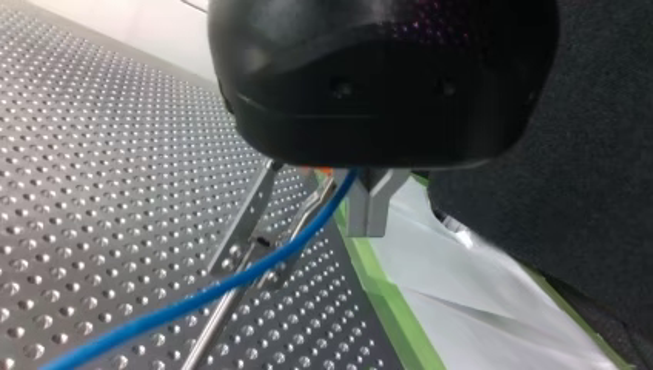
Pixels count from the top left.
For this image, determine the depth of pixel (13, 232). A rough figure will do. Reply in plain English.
The camera sees pixel (13, 232) at a depth of 293 millimetres.
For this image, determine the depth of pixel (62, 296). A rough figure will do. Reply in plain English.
The camera sees pixel (62, 296) at a depth of 266 millimetres.
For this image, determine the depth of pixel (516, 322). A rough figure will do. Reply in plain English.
The camera sees pixel (516, 322) at a depth of 582 millimetres.
